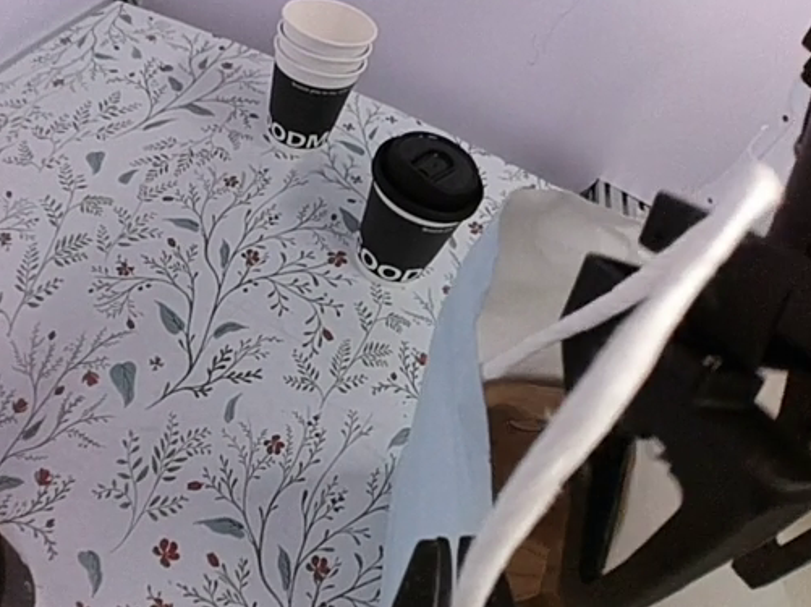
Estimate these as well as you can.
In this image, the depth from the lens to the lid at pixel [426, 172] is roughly 401 mm.
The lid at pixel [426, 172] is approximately 85 mm in width.
